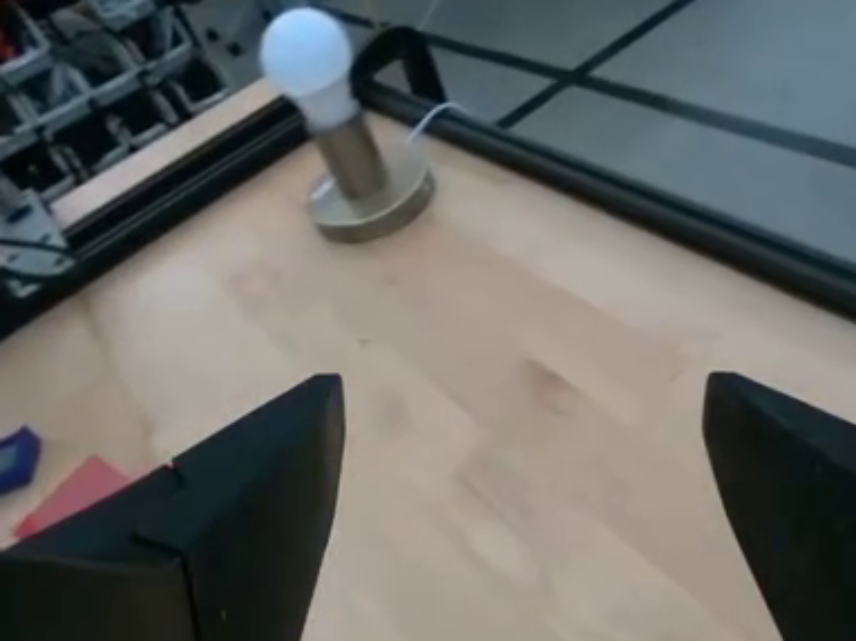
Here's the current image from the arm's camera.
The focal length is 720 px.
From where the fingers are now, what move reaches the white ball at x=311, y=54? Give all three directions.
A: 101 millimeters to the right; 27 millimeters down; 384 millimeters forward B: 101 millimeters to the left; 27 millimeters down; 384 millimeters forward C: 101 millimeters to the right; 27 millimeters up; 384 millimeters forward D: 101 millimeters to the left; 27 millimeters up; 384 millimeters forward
D
